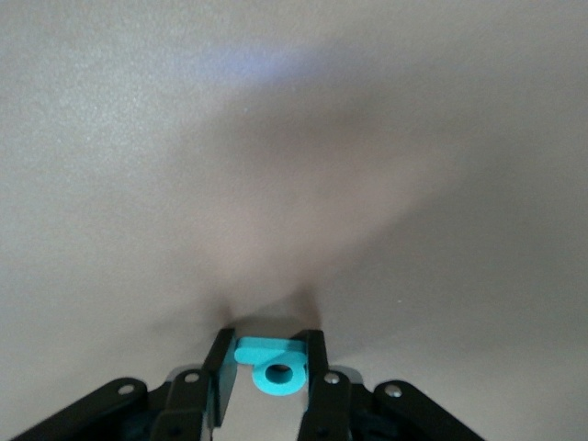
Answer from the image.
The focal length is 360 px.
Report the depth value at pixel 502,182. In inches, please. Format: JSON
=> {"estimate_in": 5}
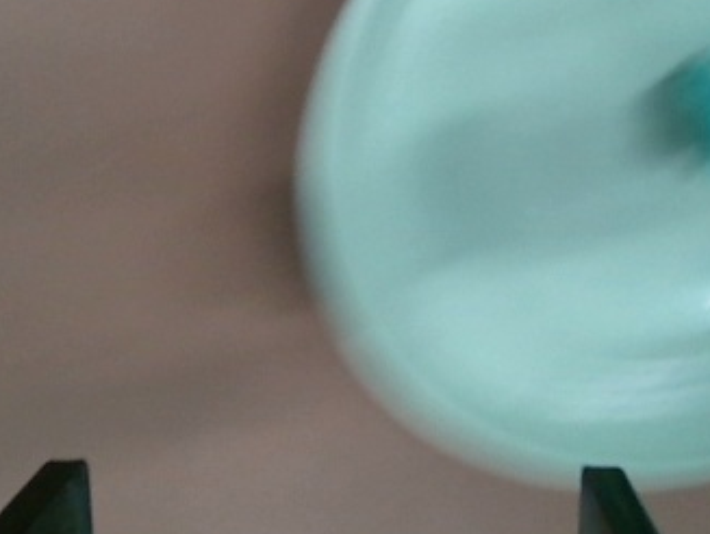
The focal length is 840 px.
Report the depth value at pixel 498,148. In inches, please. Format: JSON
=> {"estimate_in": 8}
